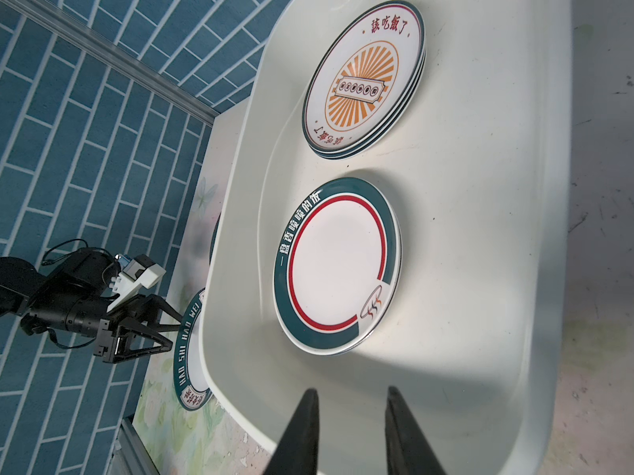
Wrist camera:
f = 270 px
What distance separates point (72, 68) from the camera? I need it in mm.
615 mm from the camera.
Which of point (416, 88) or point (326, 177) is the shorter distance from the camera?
Point (416, 88) is in front.
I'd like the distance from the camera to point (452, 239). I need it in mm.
Estimated at 221 mm.
